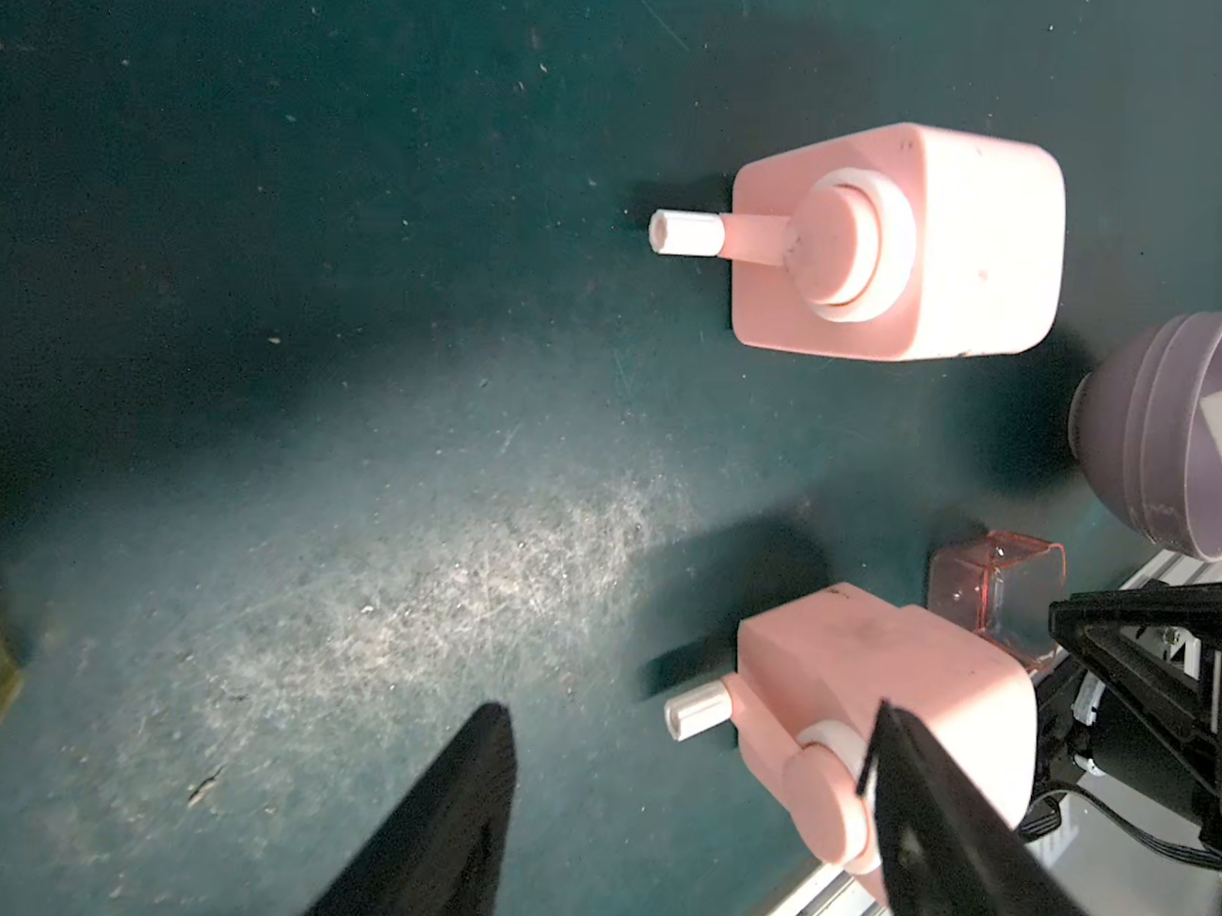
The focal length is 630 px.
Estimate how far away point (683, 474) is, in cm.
20.6
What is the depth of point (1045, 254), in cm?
16.7
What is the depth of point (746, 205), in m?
0.193
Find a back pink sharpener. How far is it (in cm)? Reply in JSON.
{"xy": [893, 233], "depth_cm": 13.9}
